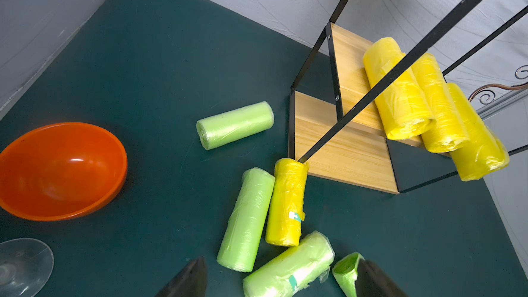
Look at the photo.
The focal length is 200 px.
Which lateral direction increases the gripper's distance from the outermost yellow roll at (482, 156)?

left

Going by the photo, to move the outermost yellow roll at (482, 156) to where the light green roll at (302, 264) is, would you go right or left?

left

Is the gripper to the left or right of the orange bowl at (64, 165) in the image?

right

Ignoring left and right, is the light green roll at (302, 264) up or down from the orange bowl at (64, 165) in the picture?

down

